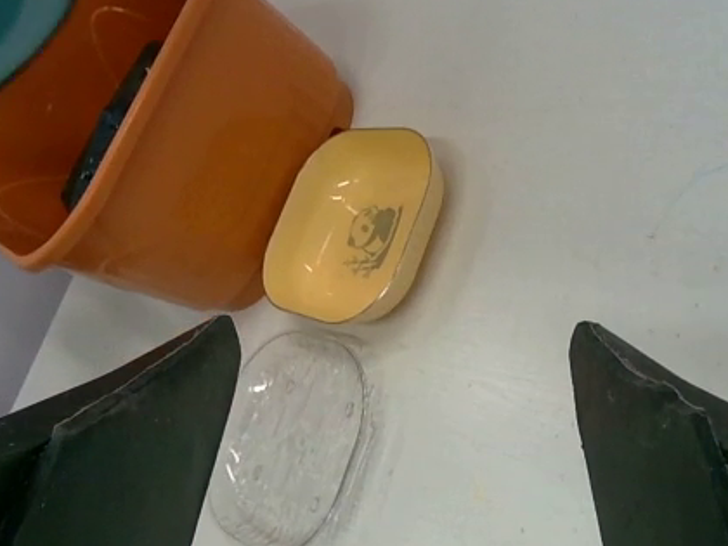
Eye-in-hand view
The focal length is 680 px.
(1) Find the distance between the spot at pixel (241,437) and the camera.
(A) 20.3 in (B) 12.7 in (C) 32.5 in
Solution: (A)
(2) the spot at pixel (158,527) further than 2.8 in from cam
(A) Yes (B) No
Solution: (A)
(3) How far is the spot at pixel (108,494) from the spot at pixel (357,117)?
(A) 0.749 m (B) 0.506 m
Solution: (B)
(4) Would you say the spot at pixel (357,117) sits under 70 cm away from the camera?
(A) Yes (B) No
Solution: (A)
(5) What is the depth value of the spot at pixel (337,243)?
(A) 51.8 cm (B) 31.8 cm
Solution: (A)
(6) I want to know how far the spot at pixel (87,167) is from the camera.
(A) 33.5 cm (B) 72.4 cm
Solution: (B)
